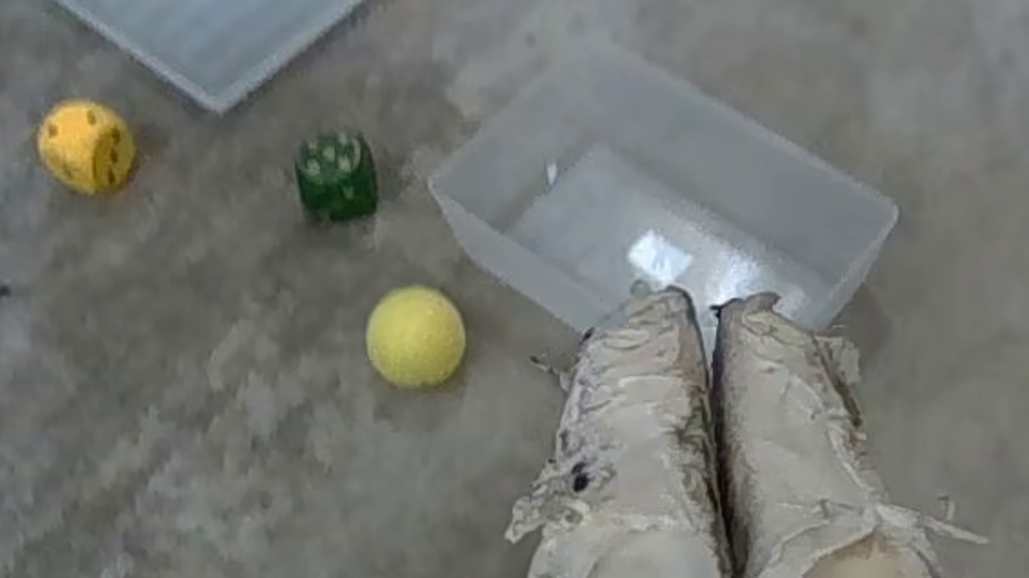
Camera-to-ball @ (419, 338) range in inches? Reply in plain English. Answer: Estimated at 29.6 in.
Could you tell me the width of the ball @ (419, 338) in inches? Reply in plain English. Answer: Just about 2.5 in.
